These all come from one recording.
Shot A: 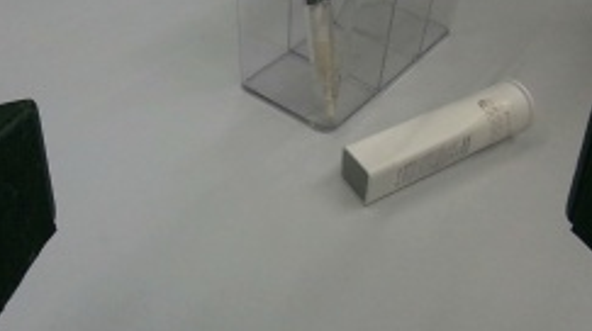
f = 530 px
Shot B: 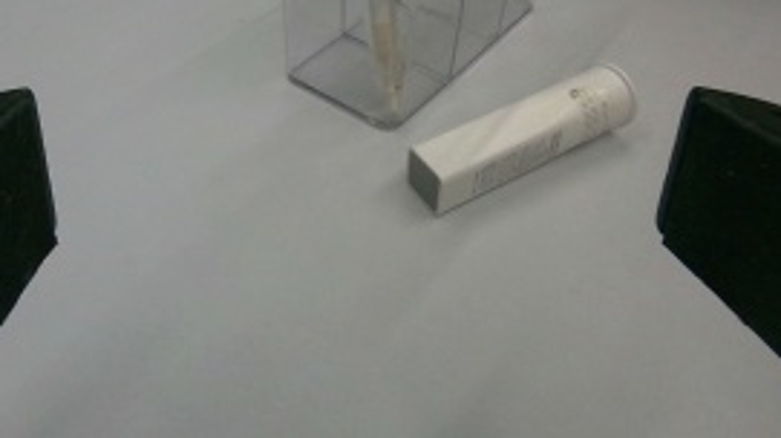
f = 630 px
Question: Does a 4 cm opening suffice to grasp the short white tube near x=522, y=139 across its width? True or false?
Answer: true

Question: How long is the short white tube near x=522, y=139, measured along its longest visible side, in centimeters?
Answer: 9.2 cm

